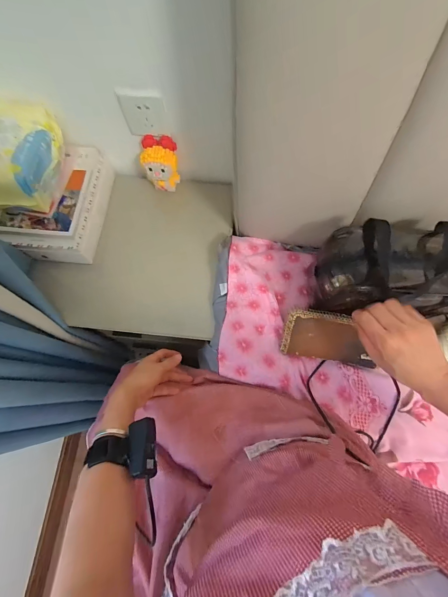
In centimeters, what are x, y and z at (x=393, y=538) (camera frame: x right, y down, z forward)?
(11.9, 16.9, 19.5)

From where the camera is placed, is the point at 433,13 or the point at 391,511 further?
the point at 433,13

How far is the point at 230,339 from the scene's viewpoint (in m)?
0.56

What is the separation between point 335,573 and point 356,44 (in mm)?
516

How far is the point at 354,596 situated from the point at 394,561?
38mm

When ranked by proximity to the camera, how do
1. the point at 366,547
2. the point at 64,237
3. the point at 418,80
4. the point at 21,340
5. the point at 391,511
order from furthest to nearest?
the point at 64,237 > the point at 21,340 > the point at 418,80 > the point at 391,511 > the point at 366,547

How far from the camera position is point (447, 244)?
434 millimetres

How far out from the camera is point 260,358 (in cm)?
55.2

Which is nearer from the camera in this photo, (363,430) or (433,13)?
(433,13)

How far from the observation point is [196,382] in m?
0.56

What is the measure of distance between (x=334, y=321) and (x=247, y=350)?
7.00 inches

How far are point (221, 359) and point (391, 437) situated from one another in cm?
35.5

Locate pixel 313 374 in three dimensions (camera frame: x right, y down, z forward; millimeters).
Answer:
(183, 154, 567)

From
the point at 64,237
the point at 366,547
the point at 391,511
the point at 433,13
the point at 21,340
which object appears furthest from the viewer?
the point at 64,237

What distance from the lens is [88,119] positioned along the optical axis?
2.019 ft

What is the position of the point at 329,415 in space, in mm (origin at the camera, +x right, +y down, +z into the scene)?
(188, 208, 495)

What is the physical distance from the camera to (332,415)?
494 mm

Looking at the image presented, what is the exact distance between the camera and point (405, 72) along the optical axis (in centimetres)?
32.2

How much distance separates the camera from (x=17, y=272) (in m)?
0.48

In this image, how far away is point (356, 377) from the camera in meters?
0.56

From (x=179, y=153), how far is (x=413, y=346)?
588mm

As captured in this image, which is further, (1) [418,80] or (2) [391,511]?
(1) [418,80]

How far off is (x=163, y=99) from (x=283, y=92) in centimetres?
25.4
